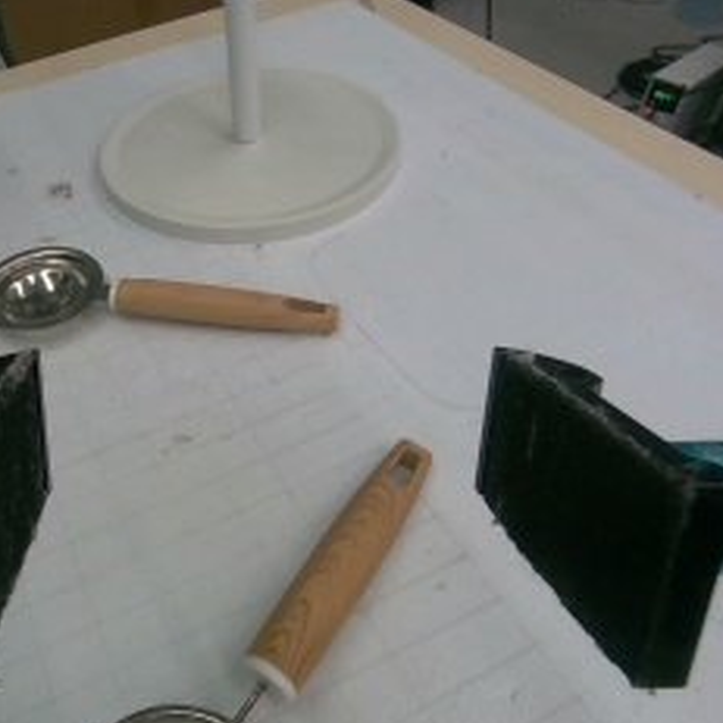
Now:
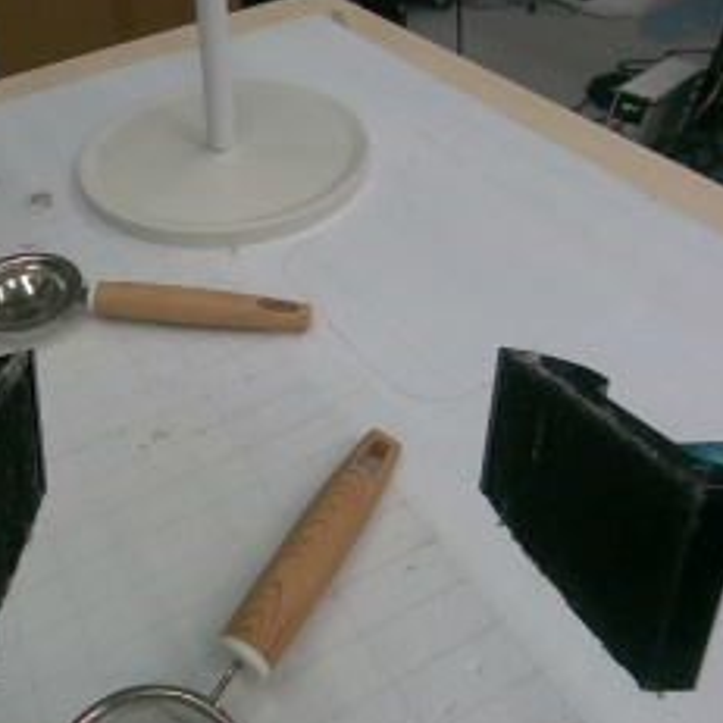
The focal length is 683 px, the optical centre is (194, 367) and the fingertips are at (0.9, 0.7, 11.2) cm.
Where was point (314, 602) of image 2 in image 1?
[342, 620]
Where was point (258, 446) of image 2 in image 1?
[283, 453]
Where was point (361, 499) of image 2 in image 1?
[391, 512]
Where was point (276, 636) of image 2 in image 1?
[303, 657]
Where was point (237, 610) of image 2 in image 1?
[263, 628]
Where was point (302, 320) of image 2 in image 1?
[329, 322]
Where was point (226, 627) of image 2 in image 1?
[251, 646]
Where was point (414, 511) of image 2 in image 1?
[445, 526]
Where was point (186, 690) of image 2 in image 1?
[210, 712]
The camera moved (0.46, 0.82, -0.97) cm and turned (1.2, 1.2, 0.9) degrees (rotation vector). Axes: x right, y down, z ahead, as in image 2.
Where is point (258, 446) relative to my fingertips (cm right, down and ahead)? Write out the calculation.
Same point in image 1: (283, 453)
Lens distortion: small
With the camera's turn undone = (283, 453) rotated by (-1.2, -1.2, -0.9) degrees = (270, 466)
Disparity in y = 466 - 446 = 20 px
Pixels from centre = 466 - 367 = 99 px
Depth = (focal length * move down - pixels from centre * move ahead) / disparity = (683 * 0.82 - 99 * (-0.97)) / 20 = (560.06 - (-96.03)) / 20 = 656.09 / 20 = 32.8 cm
Right of the camera = (x - centre x) * depth / focal length = (258 - 194) * 32.8 / 683 = 3.1 cm
Down from the camera = (y - centre y) * depth / focal length = (446 - 367) * 32.8 / 683 = 3.8 cm
From the fingertips = (right, down, depth) - fingertips = (3.1, 3.8, 32.8) - (0.9, 0.7, 11.2) = (2.2, 3.1, 21.6) cm
Between the fingers? no
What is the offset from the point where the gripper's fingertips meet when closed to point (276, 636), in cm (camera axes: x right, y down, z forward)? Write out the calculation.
Same point in image 1: (303, 657)
Lens distortion: small
With the camera's turn undone = (303, 657) rotated by (-1.2, -1.2, -0.9) degrees = (294, 671)
Disparity in y = 671 - 636 = 35 px
Pixels from centre = 671 - 367 = 304 px
Depth = (focal length * move down - pixels from centre * move ahead) / disparity = (683 * 0.82 - 304 * (-0.97)) / 35 = (560.06 - (-294.88)) / 35 = 854.94 / 35 = 24.4 cm
Right of the camera = (x - centre x) * depth / focal length = (276 - 194) * 24.4 / 683 = 2.9 cm
Down from the camera = (y - centre y) * depth / focal length = (636 - 367) * 24.4 / 683 = 9.6 cm
From the fingertips = (right, down, depth) - fingertips = (2.9, 9.6, 24.4) - (0.9, 0.7, 11.2) = (2.0, 8.9, 13.2) cm
Between the fingers? no
